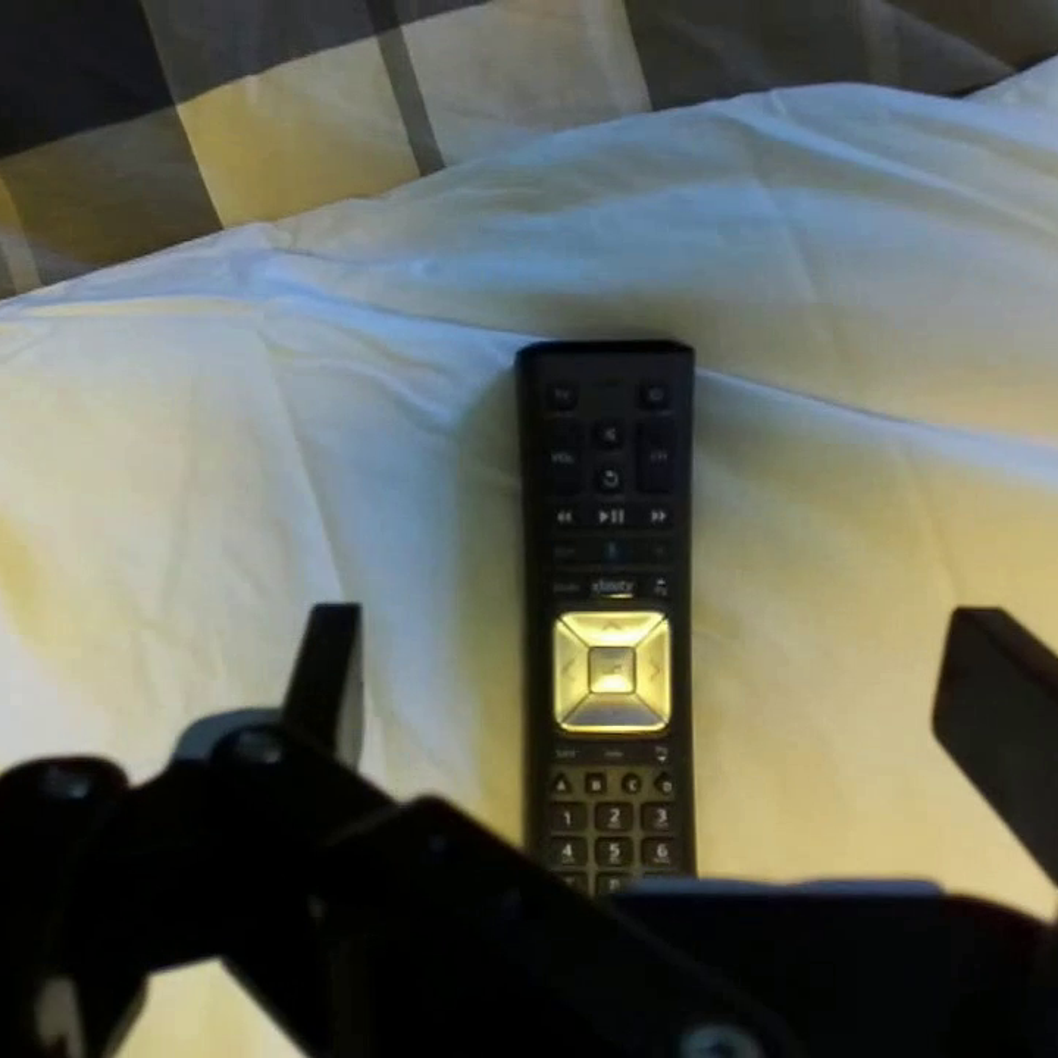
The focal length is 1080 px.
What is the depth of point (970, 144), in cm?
31.3
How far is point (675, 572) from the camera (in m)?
0.29
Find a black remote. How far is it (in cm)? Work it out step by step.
Position in the image: (606, 391)
Edge pixels: (528, 617), (689, 616)
Apparent size = √((689 − 528)² + (617 − 616)²) = 161 px
Physical size ≈ 4.4 cm
Depth = focal length × physical size / apparent size = 1080 × 4.4 / 161 = 29.5 cm
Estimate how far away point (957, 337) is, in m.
0.30
